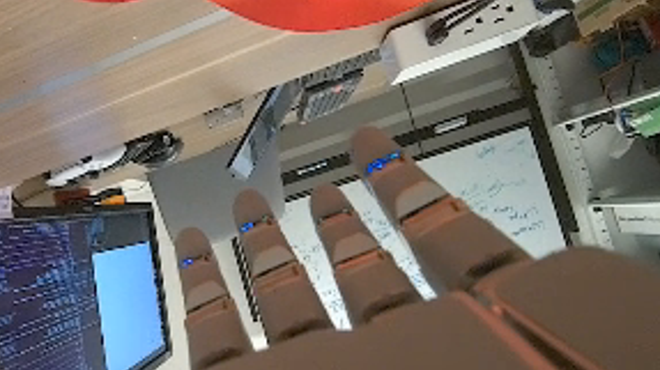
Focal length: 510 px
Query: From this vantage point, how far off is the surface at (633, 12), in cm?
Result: The camera is separated from the surface at (633, 12) by 191.7 cm.
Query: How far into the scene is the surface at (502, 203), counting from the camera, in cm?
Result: The camera is separated from the surface at (502, 203) by 216.1 cm.
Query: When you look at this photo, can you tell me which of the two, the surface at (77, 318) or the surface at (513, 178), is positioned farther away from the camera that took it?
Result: Of the surface at (77, 318) and the surface at (513, 178), the more distant from the viewpoint is the surface at (513, 178).
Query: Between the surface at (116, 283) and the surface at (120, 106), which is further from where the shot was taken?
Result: For the surface at (120, 106) versus the surface at (116, 283), the deeper object is the surface at (116, 283).
